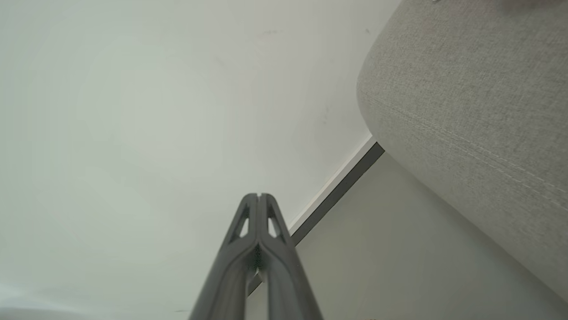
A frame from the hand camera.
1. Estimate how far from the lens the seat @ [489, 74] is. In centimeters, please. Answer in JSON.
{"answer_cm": 21.6}
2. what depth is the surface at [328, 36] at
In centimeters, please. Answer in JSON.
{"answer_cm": 61.5}
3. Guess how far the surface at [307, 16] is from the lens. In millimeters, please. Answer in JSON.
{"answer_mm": 590}
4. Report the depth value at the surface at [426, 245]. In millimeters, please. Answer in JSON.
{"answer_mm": 549}
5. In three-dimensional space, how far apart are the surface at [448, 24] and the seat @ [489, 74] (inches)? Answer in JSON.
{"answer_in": 3.3}
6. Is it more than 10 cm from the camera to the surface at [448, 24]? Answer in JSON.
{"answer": true}
